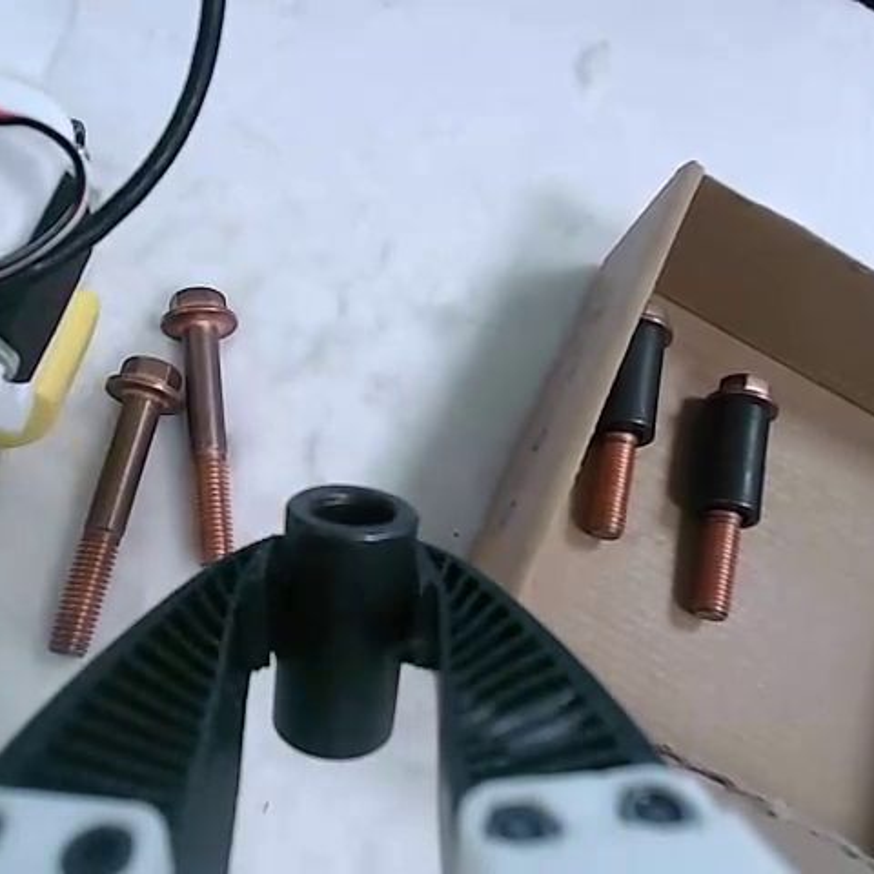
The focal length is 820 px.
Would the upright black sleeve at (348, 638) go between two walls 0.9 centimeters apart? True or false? false
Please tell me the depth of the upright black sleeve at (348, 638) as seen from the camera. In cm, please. 11.9 centimeters
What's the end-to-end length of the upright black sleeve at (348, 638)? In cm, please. 4.2 centimeters
